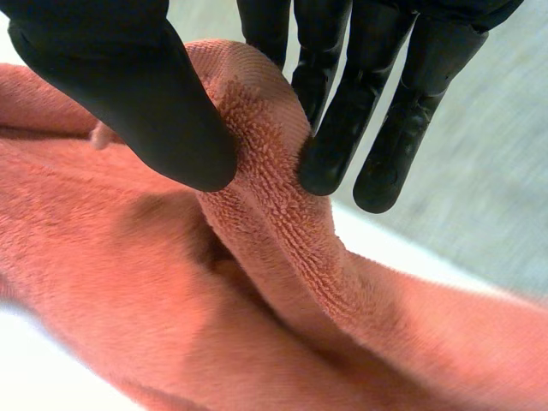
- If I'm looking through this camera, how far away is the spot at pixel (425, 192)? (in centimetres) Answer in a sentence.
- Along the camera's viewing axis, the spot at pixel (425, 192) is 59.4 centimetres out.
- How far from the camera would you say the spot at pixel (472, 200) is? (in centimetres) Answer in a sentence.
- The camera is separated from the spot at pixel (472, 200) by 55.7 centimetres.
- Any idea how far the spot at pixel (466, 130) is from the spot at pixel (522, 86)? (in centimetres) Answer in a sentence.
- Measured in 3D, the distance from the spot at pixel (466, 130) to the spot at pixel (522, 86) is 9.4 centimetres.
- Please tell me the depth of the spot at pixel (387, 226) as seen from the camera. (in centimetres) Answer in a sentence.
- The depth of the spot at pixel (387, 226) is 63.9 centimetres.
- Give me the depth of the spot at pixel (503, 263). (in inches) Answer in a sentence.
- The range from the camera to the spot at pixel (503, 263) is 21.6 inches.
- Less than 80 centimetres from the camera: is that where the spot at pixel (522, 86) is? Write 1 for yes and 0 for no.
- 1
